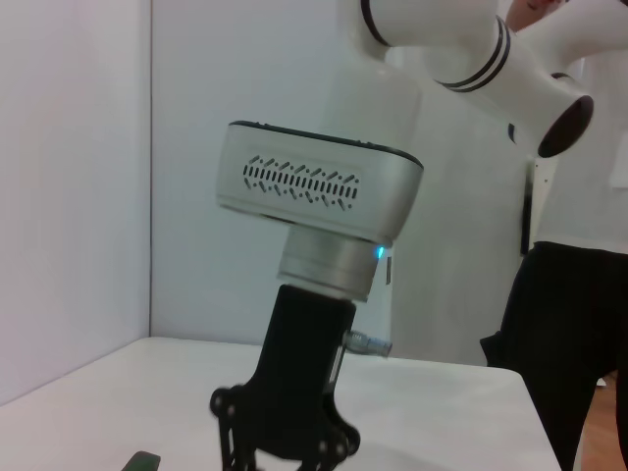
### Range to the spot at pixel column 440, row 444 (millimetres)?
Roughly 609 mm.

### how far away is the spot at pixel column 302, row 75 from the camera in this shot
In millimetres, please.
Roughly 908 mm.

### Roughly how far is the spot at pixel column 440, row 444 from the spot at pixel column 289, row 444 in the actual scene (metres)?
Roughly 0.321 m.

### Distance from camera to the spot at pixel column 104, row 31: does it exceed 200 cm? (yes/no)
No.

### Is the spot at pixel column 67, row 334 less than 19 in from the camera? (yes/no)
No.

